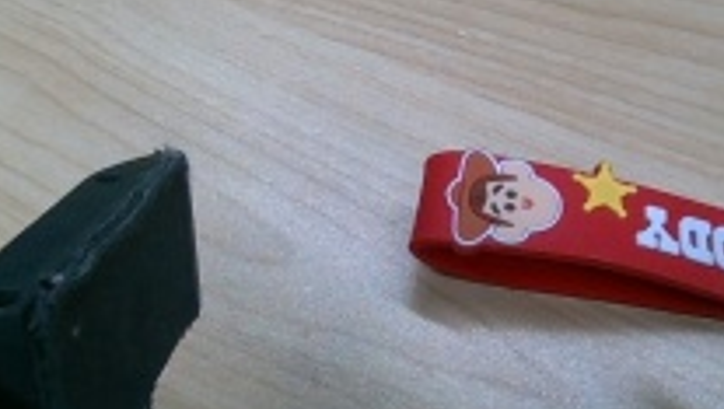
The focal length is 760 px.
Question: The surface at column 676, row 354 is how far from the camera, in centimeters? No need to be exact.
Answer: about 12 cm

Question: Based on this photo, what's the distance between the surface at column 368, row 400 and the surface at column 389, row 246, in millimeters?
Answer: about 27 mm

